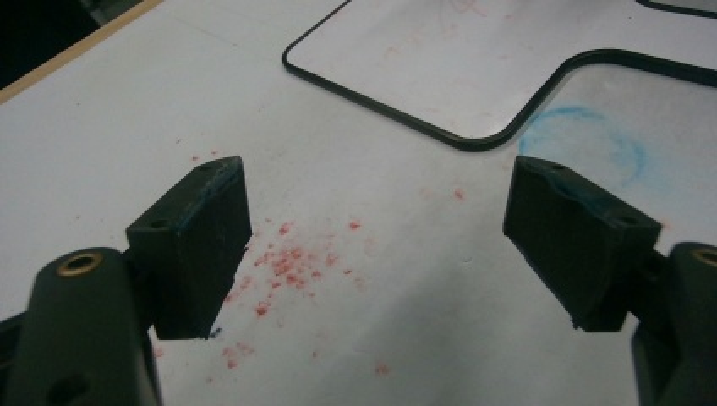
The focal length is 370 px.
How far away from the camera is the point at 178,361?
0.142 meters

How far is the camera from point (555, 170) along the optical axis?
9.3cm

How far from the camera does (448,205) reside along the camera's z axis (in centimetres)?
15.2

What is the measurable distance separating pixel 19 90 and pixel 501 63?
45.2 centimetres

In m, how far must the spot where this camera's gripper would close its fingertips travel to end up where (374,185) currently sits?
0.060

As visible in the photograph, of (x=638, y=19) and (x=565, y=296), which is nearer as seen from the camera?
(x=565, y=296)

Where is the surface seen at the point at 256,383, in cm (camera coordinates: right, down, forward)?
(-3.7, 6.4, 13.0)

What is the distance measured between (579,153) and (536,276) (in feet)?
0.196

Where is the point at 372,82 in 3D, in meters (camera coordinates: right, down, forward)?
(0.008, -0.068, 0.204)

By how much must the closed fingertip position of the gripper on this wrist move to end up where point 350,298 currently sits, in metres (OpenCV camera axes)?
(-0.008, 0.041, 0.032)

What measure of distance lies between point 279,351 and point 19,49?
1.769 metres

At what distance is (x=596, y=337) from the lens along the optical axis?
0.372ft

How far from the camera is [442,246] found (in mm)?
143

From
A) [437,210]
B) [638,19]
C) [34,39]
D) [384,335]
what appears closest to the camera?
[384,335]

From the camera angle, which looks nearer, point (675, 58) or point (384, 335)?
point (384, 335)

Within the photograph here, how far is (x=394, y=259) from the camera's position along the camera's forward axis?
144 mm

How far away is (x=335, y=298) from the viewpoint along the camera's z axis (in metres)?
0.141

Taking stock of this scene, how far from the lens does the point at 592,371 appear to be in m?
0.109

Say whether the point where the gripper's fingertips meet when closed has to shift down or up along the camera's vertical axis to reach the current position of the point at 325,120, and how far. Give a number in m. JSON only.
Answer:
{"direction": "up", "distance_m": 0.040}

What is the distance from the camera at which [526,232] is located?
3.91 inches

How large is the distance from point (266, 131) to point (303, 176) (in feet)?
0.151

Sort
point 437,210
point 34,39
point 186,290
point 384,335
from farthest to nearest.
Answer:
1. point 34,39
2. point 437,210
3. point 384,335
4. point 186,290

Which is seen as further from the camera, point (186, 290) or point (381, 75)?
point (381, 75)

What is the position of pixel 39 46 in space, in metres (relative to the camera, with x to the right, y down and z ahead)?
(-1.155, -0.568, 1.320)

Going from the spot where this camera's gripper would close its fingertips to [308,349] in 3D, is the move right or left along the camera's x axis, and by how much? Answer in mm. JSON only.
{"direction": "left", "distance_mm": 23}

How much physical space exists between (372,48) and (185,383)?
0.645ft
